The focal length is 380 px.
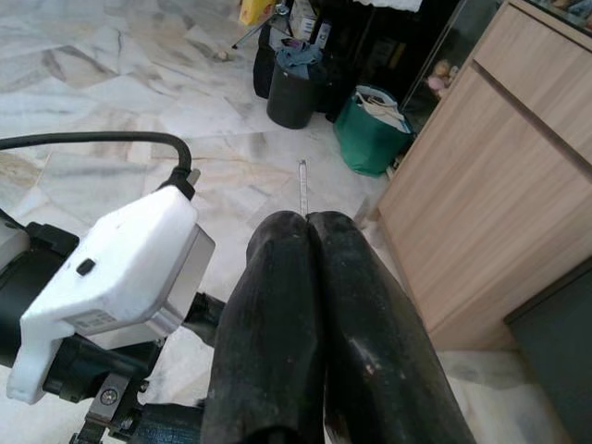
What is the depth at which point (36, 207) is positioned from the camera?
1.08 metres

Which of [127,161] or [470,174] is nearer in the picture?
[470,174]

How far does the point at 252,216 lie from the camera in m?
1.31

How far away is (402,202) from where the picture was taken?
127.2 cm

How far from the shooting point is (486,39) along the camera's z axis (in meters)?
0.99

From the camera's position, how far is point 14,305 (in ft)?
0.46

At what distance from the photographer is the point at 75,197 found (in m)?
1.15

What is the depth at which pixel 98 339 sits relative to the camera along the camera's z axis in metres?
0.12

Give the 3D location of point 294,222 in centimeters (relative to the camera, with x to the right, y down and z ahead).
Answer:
(0.0, 0.1, 8.6)

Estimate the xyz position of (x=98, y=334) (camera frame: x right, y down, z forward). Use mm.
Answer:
(-63, 37, 119)

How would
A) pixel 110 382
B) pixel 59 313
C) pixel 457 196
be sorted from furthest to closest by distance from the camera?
pixel 457 196 > pixel 110 382 > pixel 59 313

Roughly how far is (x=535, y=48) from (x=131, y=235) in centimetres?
102.1

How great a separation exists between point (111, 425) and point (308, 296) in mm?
133

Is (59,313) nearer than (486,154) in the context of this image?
Yes

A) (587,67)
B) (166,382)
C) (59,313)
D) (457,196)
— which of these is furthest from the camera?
(457,196)

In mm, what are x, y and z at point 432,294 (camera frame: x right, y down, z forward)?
(397, 221, 1084)

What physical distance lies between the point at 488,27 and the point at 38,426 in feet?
4.59

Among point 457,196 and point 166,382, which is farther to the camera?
point 457,196

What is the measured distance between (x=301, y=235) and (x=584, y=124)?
2.895 feet

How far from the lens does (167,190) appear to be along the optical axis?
5.13 inches

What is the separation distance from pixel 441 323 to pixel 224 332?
1093 millimetres

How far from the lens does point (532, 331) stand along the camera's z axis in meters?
0.95

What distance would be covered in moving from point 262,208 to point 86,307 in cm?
124.8
